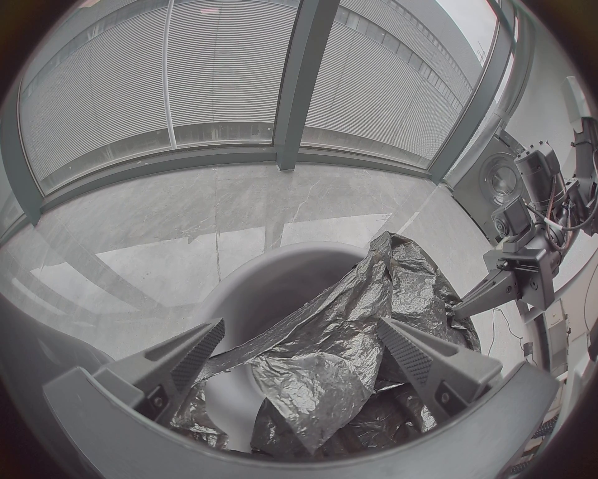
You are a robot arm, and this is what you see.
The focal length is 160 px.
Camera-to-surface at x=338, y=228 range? about 52.0 cm
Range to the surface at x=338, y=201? about 61.5 cm
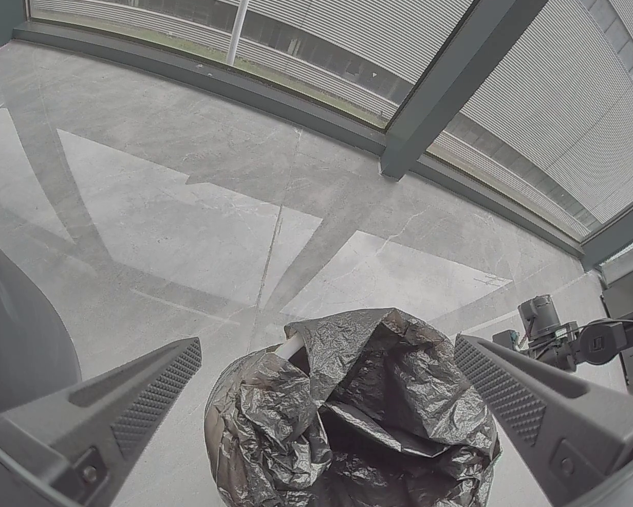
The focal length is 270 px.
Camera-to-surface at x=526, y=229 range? about 103.3 cm
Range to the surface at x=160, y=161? about 48.8 cm
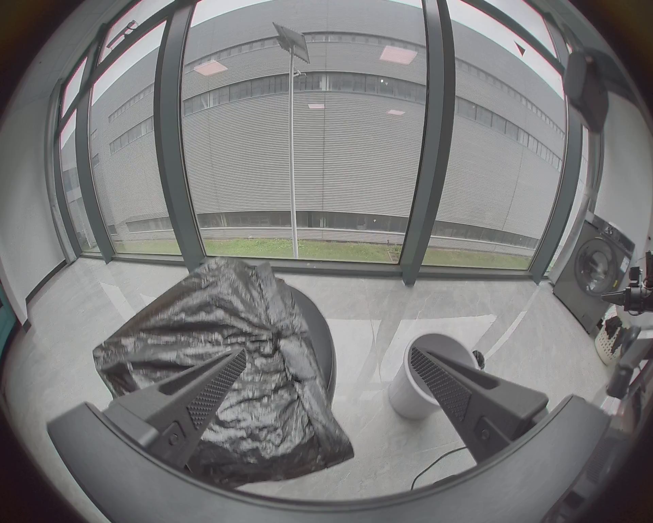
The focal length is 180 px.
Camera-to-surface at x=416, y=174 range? about 83.8 cm
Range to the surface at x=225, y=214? about 101.2 cm
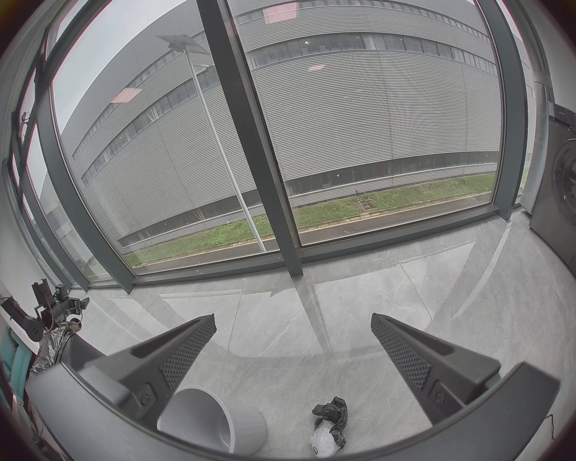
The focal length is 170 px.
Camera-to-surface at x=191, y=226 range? about 86.4 cm
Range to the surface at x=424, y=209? about 75.3 cm
